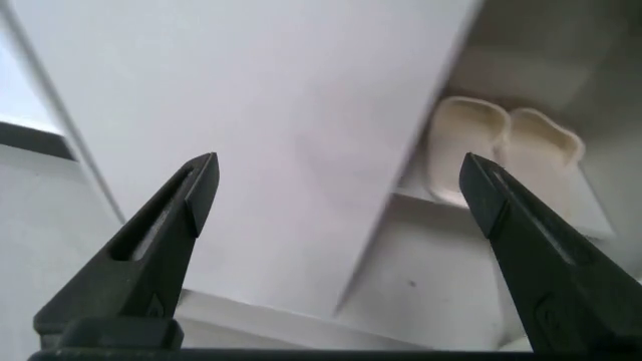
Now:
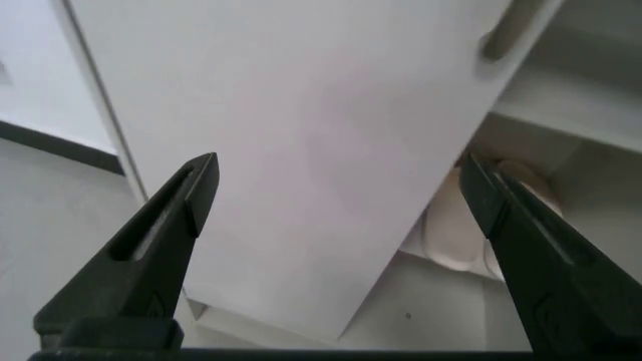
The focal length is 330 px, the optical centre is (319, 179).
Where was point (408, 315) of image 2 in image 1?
[411, 282]
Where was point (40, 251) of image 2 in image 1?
out of view
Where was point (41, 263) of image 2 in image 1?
out of view
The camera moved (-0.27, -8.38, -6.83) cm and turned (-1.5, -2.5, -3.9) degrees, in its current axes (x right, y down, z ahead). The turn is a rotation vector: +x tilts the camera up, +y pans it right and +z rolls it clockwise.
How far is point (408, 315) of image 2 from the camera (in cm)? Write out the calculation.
Same point in image 1: (411, 282)
Lens distortion: small
With the camera's turn undone = (411, 282) rotated by (1.5, 2.5, 3.9) degrees = (419, 280)
Shift in y = 280 - 315 = -35 px
Pixels from centre = 280 - 179 = 101 px
Depth = (focal length · move down - pixels from centre · move ahead) / shift = (330 · (-8.38) - 101 · (-6.83)) / (-35) = (-2765.4 - (-689.83)) / (-35) = -2075.57 / (-35) = 59.3 cm
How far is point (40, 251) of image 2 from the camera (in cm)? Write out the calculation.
Same point in image 1: out of view, so can't triangulate
Depth by eye ≈ 78.3 cm
